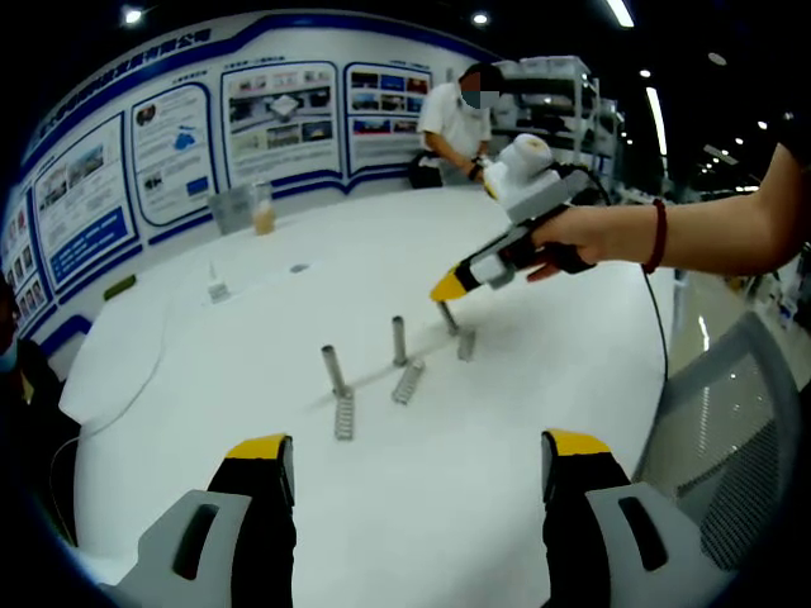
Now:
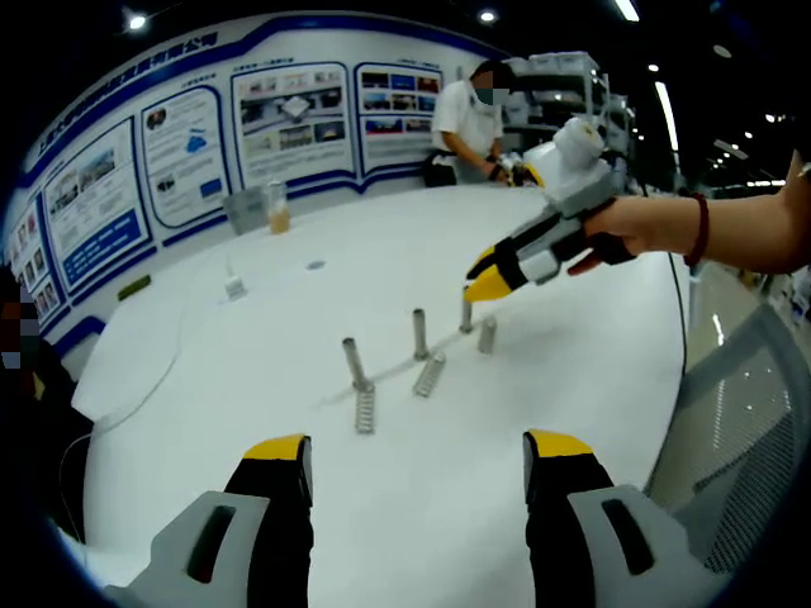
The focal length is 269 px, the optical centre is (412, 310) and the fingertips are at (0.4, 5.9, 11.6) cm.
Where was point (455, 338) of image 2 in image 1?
[434, 345]
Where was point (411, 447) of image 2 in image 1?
[390, 453]
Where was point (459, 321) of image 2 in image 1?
[439, 328]
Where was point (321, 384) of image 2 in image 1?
[301, 390]
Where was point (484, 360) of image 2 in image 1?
[463, 366]
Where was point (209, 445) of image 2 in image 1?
[193, 448]
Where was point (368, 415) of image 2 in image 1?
[348, 421]
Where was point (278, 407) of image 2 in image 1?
[259, 411]
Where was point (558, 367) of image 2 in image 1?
[536, 374]
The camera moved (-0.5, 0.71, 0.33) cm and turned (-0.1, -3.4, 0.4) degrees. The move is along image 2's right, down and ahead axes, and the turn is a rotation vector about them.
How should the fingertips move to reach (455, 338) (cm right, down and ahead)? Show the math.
Same point in image 1: (434, 345)
Lens distortion: small
Without the rotation = (434, 345) rotated by (0.1, 3.4, -0.4) degrees = (450, 345)
Disparity in y = 345 − 338 = 7 px, too small to triangulate
Depth by eye ≈ 30.9 cm
Right of the camera = (x − centre x) × depth ÷ focal length = (455 − 412) × 30.9 ÷ 269 = 4.9 cm
Down from the camera = (y − centre y) × depth ÷ focal length = (338 − 310) × 30.9 ÷ 269 = 3.2 cm
Offset = (right, down, depth) − fingertips = (4.9, 3.2, 30.9) − (0.4, 5.9, 11.6) = (4.5, -2.7, 19.3) cm
Would closing now pinch that exact spot? no
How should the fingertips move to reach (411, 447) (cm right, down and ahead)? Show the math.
Same point in image 1: (390, 453)
Lens distortion: small
Without the rotation = (390, 453) rotated by (0.1, 3.4, -0.4) degrees = (407, 452)
Disparity in y = 452 − 447 = 5 px, too small to triangulate
Depth by eye ≈ 19.9 cm
Right of the camera ≈ -0.1 cm
Down from the camera ≈ 11.2 cm
Offset = (right, down, depth) − fingertips = (-0.1, 11.2, 19.9) − (0.4, 5.9, 11.6) = (-0.5, 5.3, 8.3) cm
Would closing now pinch that exact spot? no
